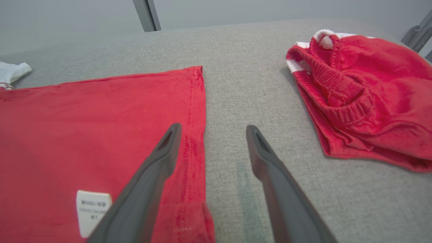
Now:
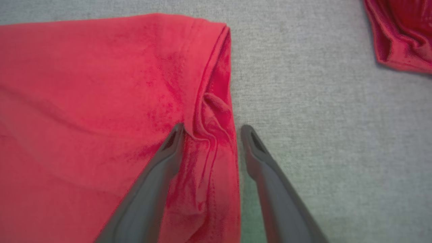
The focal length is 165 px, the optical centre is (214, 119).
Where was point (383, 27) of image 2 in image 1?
[321, 128]
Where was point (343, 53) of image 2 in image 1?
[296, 150]
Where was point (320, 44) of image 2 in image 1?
[277, 144]
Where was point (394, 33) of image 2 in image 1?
[331, 131]
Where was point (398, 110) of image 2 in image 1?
[352, 193]
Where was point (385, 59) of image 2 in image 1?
[329, 152]
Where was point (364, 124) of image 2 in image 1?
[324, 209]
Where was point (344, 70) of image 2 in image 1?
[299, 163]
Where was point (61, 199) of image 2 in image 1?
out of view
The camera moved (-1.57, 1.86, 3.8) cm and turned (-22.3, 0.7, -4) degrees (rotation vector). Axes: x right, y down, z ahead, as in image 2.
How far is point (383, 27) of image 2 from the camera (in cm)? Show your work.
Match in image 1: (321, 128)
Lens distortion: too large to triangulate
Depth by eye ≈ 10.0 cm
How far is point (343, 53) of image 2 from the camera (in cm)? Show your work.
Match in image 1: (296, 150)
Lens distortion: small
Corrected for the turn = (296, 150) rotated by (22.3, -0.7, 4) degrees = (293, 91)
Disparity in x = 293 - 343 = -50 px
Pixels from centre = 293 - 214 = 79 px
Depth = (focal length · move right - pixels from centre · move ahead) / disparity = (165 · (-1.57) - 79 · 3.8) / (-50) = (-259.05 - 300.2) / (-50) = -559.25 / (-50) = 11.2 cm
